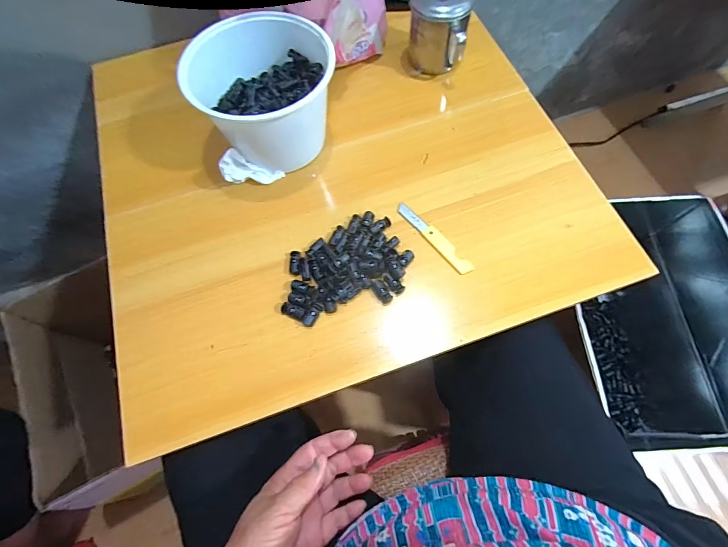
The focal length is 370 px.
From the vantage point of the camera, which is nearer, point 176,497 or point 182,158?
point 176,497

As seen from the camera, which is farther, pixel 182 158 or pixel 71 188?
pixel 71 188

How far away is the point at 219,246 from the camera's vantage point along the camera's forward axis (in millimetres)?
442

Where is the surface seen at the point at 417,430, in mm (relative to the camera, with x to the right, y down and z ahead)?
(112, 330, 774)

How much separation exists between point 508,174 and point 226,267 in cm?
36.5

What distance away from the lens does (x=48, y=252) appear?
901 millimetres

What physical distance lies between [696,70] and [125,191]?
1.488 metres

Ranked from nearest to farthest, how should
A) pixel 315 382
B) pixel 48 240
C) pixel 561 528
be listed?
pixel 561 528, pixel 315 382, pixel 48 240

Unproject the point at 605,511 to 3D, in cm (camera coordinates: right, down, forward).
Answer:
(18.7, 18.5, 28.6)

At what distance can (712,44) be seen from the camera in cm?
100.7

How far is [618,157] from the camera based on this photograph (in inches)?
41.90

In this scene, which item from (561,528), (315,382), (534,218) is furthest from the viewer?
(534,218)

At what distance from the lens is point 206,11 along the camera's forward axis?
639 millimetres

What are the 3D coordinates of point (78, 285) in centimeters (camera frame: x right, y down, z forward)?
(-61.9, 2.7, 79.9)

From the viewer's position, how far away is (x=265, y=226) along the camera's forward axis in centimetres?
45.7

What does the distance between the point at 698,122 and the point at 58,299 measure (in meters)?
1.636

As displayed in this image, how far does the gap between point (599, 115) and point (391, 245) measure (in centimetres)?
102.8

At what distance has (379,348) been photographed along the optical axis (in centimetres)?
39.9

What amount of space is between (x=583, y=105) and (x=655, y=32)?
0.222m

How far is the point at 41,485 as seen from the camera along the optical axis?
555mm

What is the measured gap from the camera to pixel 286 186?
1.579ft

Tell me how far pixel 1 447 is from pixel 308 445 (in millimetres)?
559

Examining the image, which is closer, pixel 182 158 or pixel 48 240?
pixel 182 158
